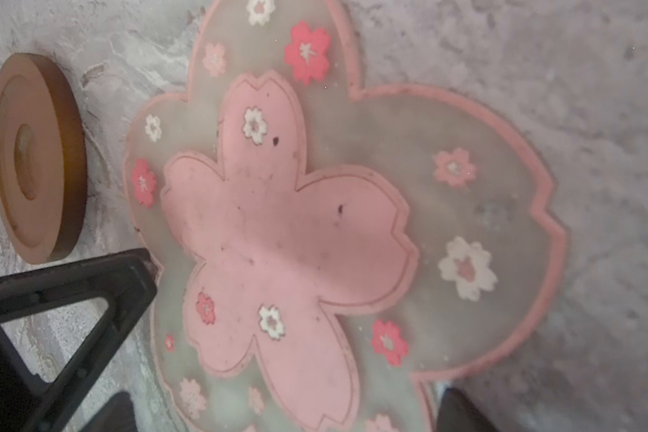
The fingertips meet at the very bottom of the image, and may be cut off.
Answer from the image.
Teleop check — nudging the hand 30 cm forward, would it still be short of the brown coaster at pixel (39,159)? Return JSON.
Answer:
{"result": false}
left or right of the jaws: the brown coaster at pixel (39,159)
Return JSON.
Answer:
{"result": "left"}
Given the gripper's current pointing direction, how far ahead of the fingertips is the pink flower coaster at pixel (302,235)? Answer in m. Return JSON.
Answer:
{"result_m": 0.037}
